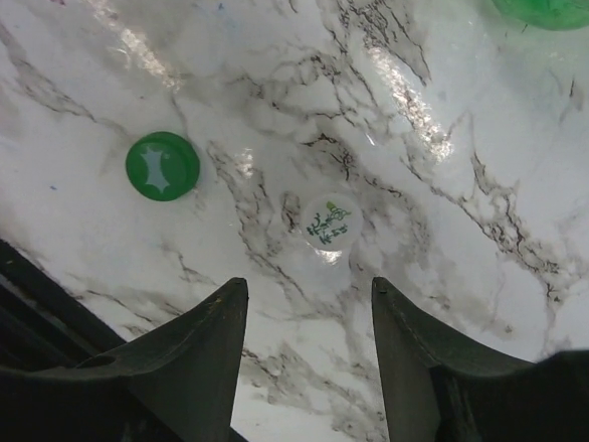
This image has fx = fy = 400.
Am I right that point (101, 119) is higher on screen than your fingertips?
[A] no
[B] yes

B

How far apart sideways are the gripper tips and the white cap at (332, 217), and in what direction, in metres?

0.010 metres to the right

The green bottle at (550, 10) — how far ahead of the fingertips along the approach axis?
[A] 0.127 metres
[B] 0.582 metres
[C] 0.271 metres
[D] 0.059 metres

D

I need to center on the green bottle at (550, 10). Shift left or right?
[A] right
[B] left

A

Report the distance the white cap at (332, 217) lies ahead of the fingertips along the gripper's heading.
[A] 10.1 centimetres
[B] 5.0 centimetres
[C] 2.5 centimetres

B

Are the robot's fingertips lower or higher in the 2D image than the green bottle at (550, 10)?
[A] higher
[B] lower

B

